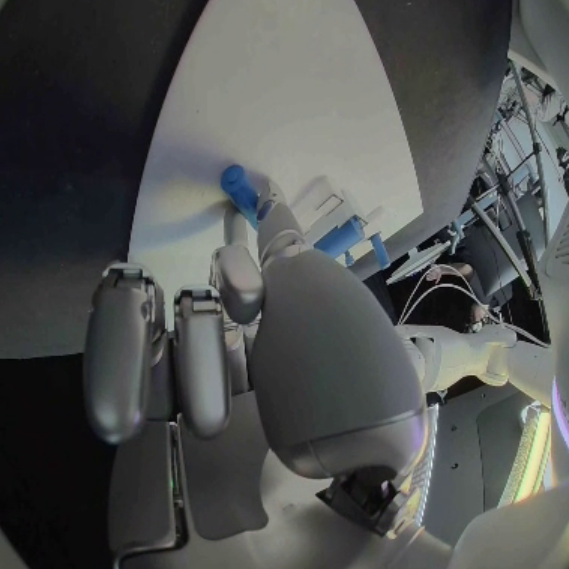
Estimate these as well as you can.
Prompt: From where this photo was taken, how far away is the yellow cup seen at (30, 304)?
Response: Not in view

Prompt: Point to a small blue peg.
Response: (237, 186)

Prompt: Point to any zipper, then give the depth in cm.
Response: Not in the image

